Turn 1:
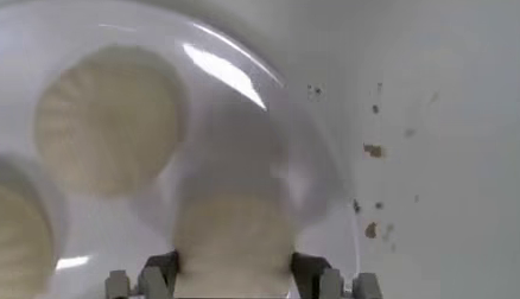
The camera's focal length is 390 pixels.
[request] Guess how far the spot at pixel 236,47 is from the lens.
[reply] ~23.6 cm
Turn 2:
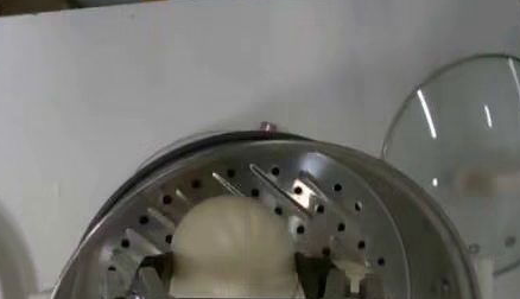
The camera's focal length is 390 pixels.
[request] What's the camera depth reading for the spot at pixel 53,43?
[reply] ~39.3 cm
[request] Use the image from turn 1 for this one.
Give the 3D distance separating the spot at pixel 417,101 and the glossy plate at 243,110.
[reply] ~13.0 cm
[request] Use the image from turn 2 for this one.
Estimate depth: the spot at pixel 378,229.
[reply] ~34.1 cm
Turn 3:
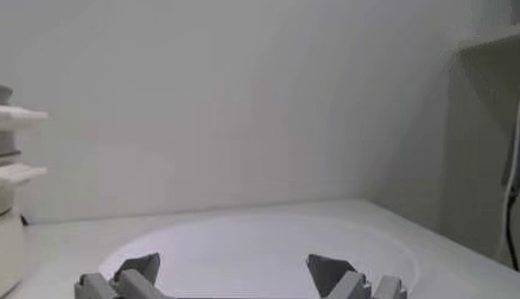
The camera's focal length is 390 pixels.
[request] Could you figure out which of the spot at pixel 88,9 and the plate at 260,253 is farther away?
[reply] the spot at pixel 88,9
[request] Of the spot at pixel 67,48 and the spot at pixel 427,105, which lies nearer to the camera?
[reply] the spot at pixel 67,48
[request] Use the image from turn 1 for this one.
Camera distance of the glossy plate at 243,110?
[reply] ~24.9 cm
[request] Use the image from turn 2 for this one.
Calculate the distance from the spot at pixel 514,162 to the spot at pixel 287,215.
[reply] ~39.2 cm
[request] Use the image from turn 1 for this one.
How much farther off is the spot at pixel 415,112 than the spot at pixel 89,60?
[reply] ~6.7 cm
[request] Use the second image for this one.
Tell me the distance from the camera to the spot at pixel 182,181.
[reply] ~29.4 cm
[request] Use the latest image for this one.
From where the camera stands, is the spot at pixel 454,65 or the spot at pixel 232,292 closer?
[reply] the spot at pixel 232,292
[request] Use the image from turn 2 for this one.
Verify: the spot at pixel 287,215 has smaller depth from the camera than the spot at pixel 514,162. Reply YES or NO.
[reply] YES
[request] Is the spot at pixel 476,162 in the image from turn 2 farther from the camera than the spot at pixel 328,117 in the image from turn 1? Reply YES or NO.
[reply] YES
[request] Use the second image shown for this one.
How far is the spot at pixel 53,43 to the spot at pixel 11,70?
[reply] ~5.2 cm
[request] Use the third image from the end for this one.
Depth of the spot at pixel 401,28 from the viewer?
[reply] ~29.4 cm
